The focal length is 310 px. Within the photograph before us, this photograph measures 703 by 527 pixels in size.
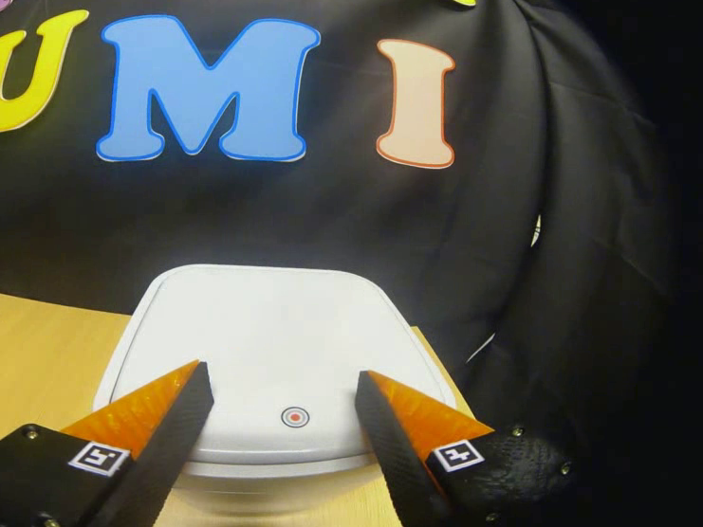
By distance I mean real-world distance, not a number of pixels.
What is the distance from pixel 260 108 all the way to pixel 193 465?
47.9 centimetres

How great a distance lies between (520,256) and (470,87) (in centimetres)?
46.5

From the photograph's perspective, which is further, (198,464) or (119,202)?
(119,202)

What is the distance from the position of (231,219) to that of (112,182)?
0.715ft

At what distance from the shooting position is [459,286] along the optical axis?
2.249 feet

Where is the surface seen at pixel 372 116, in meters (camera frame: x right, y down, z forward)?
(0.048, -0.276, 0.449)

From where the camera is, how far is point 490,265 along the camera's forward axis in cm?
68.1

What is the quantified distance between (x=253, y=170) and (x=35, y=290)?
1.856 ft

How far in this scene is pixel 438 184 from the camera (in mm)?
549

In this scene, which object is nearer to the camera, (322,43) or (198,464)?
(198,464)

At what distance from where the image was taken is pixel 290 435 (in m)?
0.12

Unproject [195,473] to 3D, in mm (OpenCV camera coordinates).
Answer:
(-57, 102, 84)

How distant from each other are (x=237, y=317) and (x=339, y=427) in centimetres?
10.8

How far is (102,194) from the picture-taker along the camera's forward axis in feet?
1.16

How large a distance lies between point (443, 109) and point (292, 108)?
0.930 feet

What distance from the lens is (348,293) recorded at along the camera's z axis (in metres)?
0.25

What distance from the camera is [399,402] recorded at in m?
0.12

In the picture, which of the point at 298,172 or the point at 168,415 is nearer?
the point at 168,415

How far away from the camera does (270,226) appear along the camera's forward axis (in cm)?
48.5

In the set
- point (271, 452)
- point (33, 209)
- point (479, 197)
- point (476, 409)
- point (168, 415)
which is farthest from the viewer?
point (476, 409)

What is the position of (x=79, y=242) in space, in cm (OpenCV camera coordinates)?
(-47.4, -4.3, 37.0)

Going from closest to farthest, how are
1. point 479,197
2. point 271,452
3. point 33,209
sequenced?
point 271,452 < point 33,209 < point 479,197

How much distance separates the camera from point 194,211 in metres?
0.43
